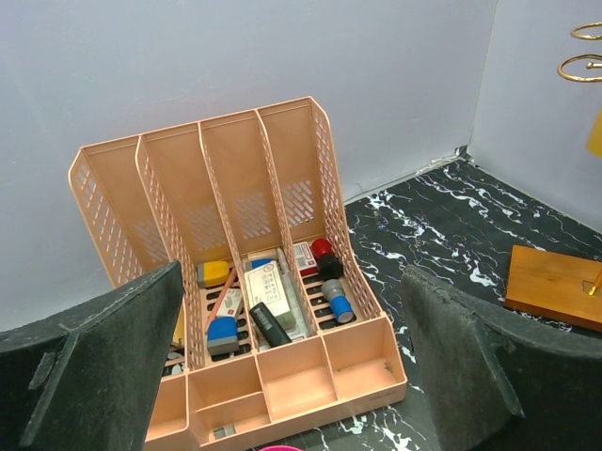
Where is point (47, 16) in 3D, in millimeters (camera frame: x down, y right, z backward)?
(-261, -304, -449)

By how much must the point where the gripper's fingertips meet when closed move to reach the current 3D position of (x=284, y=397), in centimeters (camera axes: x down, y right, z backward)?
(18.5, -1.0, -29.1)

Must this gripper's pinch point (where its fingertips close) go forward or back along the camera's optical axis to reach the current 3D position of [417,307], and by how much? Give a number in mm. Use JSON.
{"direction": "back", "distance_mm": 23}

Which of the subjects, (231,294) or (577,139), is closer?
(231,294)

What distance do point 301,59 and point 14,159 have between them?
454 millimetres

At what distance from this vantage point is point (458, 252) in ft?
2.043

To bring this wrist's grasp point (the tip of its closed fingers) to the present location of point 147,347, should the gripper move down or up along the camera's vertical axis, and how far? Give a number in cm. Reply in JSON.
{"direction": "down", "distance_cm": 1.8}

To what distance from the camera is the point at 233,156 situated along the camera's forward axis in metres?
0.543

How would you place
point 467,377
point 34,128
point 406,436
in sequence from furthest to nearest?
point 34,128 → point 406,436 → point 467,377

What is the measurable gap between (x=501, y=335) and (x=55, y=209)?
0.640m

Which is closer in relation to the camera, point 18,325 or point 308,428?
point 308,428

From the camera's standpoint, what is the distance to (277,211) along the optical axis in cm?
57.2

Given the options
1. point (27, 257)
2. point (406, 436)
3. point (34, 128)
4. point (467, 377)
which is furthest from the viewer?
point (27, 257)

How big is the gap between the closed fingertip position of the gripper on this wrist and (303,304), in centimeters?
39.7

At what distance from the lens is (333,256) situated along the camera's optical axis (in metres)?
0.600

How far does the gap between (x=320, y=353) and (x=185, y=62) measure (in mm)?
450

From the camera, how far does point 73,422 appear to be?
0.252 feet

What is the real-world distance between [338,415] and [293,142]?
1.224 feet

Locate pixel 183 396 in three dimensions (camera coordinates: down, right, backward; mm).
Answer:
(197, -129, -429)

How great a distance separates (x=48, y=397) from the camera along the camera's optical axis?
0.069m

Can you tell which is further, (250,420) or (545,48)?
(545,48)

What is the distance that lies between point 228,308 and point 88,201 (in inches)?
9.71

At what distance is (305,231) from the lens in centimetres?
66.0

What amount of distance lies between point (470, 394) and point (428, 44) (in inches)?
29.45

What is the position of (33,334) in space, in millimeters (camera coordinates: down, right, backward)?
(23, -56, -78)

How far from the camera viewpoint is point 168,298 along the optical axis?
0.133m

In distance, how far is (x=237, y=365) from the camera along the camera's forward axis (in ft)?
1.378
